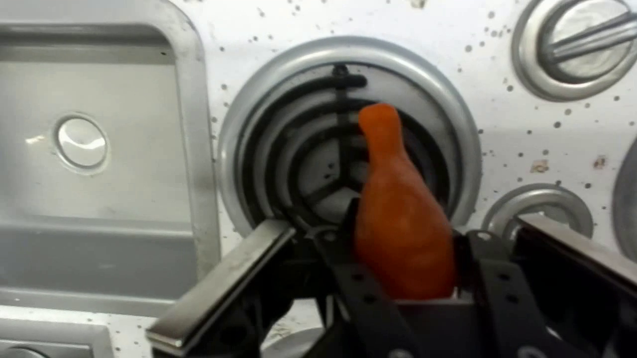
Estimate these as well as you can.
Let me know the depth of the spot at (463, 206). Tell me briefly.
16.7 centimetres or so.

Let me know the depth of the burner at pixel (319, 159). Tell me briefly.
17.8 centimetres or so.

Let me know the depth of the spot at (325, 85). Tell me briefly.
16.2 centimetres or so.

